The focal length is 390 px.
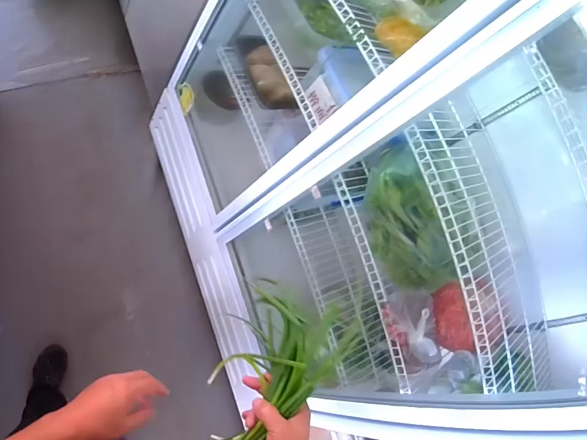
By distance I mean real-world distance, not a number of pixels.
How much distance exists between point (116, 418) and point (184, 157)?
1.069 meters

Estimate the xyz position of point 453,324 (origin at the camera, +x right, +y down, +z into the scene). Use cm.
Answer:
(42.2, 25.0, 91.3)

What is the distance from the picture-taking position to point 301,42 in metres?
0.893

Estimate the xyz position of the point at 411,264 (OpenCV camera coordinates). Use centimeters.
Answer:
(26.9, 9.3, 84.9)

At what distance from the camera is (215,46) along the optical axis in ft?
3.765

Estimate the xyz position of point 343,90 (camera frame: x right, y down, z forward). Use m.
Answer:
(0.118, -0.280, 0.821)

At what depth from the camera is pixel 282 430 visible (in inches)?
17.52

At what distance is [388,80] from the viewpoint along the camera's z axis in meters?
0.639

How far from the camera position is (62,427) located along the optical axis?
1.084ft

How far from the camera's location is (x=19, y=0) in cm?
146.3

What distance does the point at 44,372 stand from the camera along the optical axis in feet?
3.372

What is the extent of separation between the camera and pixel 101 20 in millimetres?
1730

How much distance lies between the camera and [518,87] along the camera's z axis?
0.848 meters
